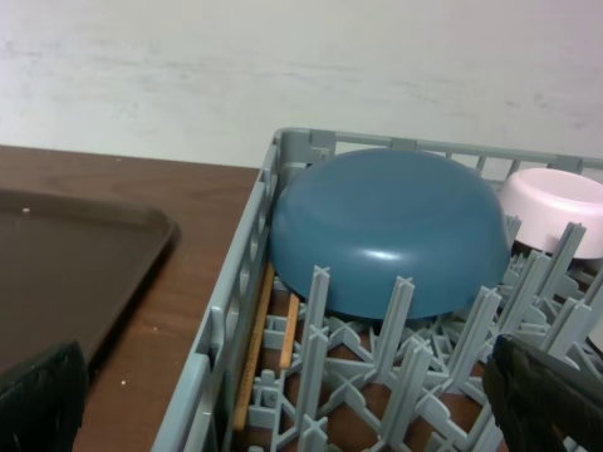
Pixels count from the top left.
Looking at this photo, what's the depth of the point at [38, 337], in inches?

The point at [38, 337] appears at a camera distance of 11.7 in.

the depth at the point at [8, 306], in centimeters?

The distance from the camera to the point at [8, 306] is 31.9 cm.

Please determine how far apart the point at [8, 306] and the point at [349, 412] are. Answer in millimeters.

A string stretched from the point at [8, 306] to the point at [349, 412] would measure 282 mm.

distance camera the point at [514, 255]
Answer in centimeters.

Looking through the camera, the point at [514, 255] is about 41.9 cm away.

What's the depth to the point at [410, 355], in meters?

Looking through the camera, the point at [410, 355] is about 0.224 m away.

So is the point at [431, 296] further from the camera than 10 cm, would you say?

yep

